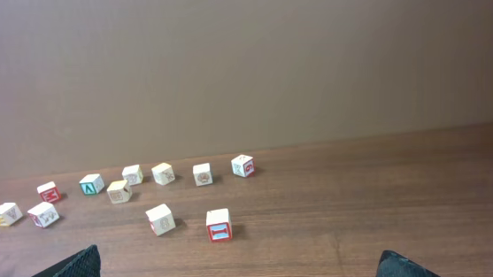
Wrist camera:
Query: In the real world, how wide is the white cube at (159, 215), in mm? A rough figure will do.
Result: 30 mm
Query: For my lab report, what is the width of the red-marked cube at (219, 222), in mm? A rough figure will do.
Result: 30 mm
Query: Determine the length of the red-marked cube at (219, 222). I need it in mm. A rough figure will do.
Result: 42 mm
